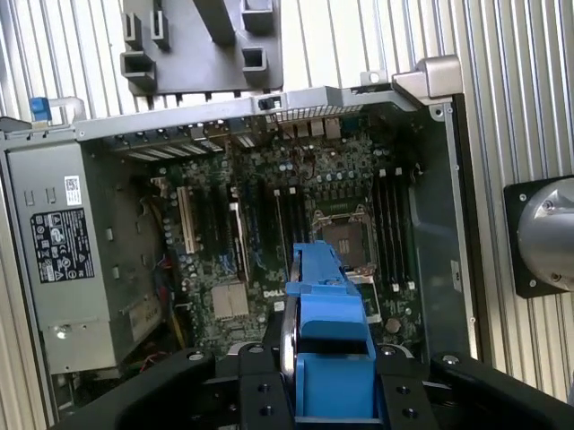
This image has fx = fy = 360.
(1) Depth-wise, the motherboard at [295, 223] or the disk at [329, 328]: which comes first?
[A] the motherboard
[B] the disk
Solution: B
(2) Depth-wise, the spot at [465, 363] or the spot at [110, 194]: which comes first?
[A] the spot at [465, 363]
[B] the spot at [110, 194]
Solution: A
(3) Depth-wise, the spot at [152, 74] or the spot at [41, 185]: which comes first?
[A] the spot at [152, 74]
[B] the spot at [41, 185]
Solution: B
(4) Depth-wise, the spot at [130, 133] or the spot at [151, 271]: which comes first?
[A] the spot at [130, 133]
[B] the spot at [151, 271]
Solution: A
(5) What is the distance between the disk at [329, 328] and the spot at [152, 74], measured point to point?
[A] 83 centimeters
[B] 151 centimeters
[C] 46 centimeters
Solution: C
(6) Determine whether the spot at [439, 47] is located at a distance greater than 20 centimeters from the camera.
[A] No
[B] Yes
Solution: B
